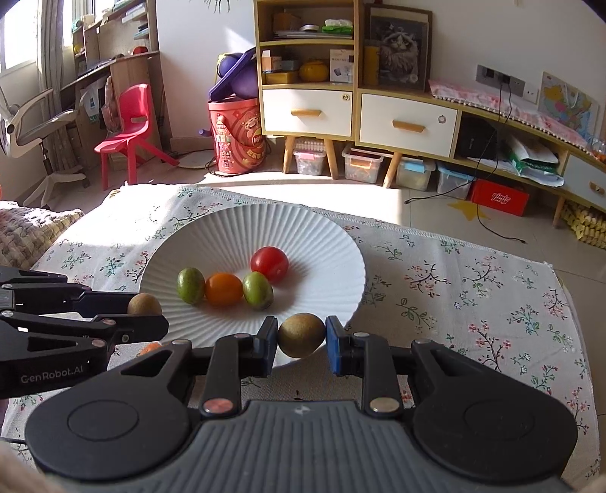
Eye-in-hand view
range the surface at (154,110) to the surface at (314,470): 1.974 meters
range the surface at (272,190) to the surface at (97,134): 1.497 meters
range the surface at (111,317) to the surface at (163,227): 0.269 meters
